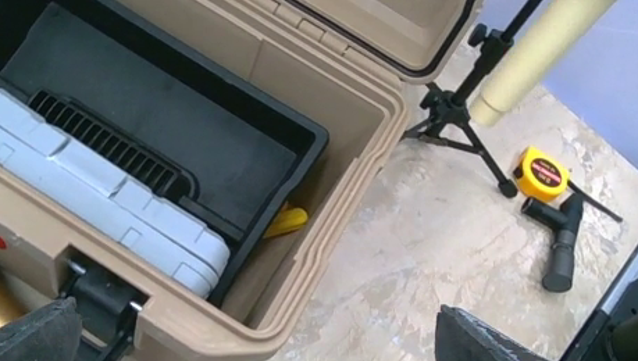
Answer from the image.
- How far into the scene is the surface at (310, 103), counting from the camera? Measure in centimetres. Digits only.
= 46.4
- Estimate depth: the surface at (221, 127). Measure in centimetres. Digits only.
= 49.6
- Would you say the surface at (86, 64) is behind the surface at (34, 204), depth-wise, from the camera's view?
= yes
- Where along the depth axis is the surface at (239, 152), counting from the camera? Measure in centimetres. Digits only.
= 49.2
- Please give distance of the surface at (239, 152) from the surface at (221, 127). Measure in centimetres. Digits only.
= 2.6
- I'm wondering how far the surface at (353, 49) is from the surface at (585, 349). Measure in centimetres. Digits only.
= 37.7
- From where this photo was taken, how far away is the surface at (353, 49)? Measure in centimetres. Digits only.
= 44.4
